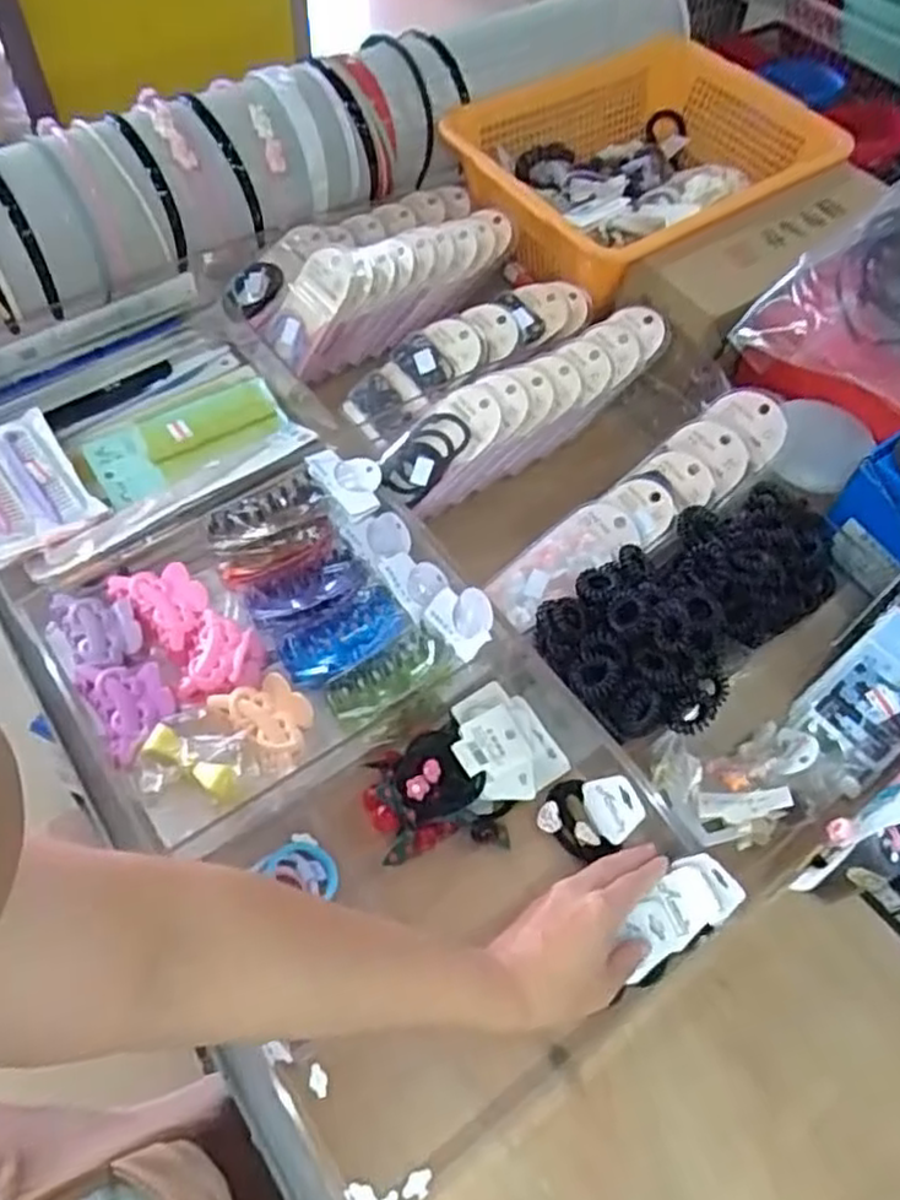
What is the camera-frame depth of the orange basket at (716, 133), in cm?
88.3
